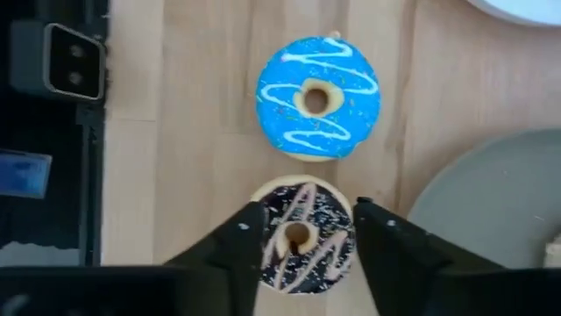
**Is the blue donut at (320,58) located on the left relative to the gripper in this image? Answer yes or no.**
No

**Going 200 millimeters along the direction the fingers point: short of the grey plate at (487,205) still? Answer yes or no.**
No

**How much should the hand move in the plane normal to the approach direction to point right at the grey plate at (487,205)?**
136 millimeters right, 46 millimeters down

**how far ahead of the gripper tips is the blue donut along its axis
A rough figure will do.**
97 millimeters

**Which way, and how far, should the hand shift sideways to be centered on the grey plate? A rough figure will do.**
136 millimeters right

